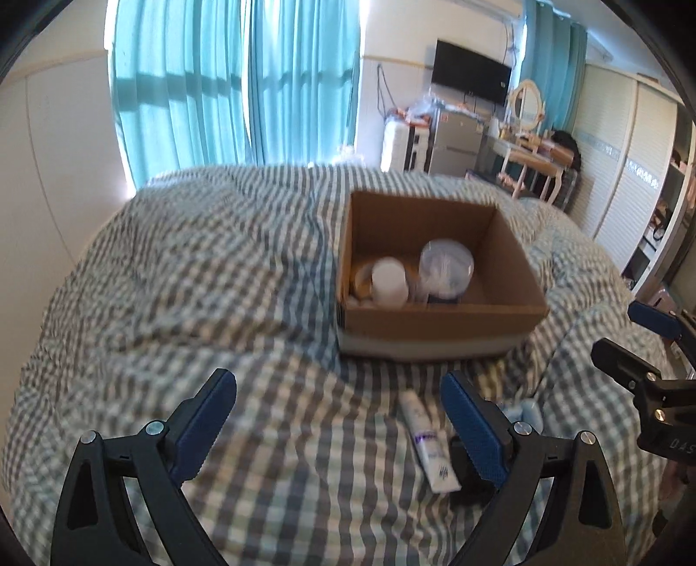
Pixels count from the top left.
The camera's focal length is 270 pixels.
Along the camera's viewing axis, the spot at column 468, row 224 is 14 in out.
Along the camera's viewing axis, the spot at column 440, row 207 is 13 in out.
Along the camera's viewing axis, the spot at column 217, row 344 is 9 in out.
